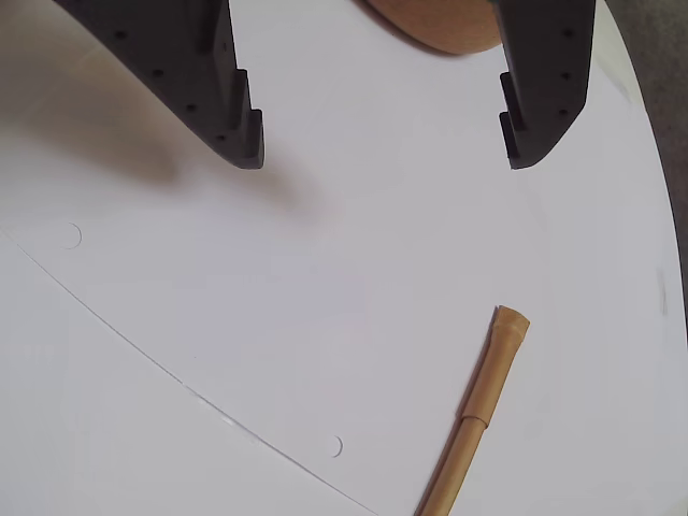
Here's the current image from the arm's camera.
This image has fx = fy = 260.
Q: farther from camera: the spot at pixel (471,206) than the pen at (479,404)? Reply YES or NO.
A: YES
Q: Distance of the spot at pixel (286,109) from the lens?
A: 7.1 in
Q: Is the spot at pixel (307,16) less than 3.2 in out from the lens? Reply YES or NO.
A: NO
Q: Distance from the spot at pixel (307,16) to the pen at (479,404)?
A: 12.3 in
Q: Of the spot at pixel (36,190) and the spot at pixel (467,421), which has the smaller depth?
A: the spot at pixel (36,190)
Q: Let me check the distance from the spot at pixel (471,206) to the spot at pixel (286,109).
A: 6.7 in
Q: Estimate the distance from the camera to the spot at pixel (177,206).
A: 5.7 in
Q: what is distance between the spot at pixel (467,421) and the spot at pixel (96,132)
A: 11.1 in
